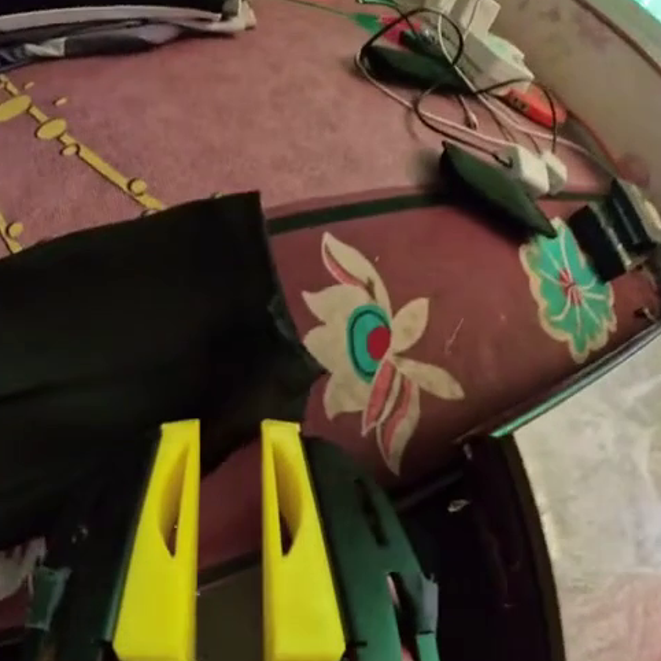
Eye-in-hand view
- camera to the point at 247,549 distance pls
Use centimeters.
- Approx. 26 centimeters
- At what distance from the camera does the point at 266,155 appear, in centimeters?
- Approx. 42 centimeters
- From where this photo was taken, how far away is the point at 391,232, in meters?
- Approx. 0.42 meters
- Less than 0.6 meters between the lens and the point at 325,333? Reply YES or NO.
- YES
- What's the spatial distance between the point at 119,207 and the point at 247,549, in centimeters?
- Approx. 33 centimeters
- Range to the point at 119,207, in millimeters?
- Approx. 334 millimeters
